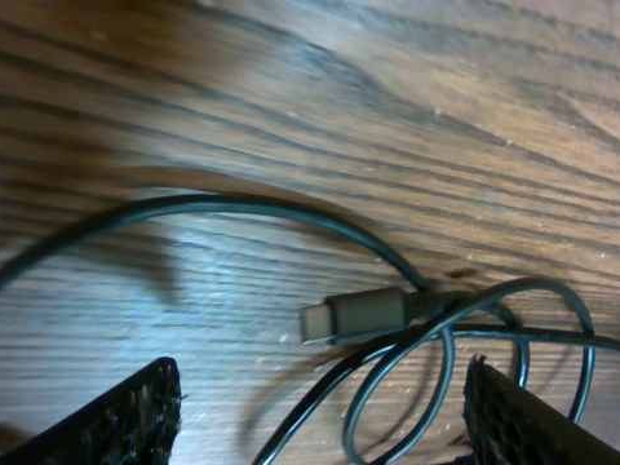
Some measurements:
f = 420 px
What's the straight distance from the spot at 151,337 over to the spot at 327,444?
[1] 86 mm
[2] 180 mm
1
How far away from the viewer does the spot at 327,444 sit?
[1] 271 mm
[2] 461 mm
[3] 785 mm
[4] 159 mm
4
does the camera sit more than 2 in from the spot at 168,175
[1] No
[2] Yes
2
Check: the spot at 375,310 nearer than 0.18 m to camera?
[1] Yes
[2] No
1
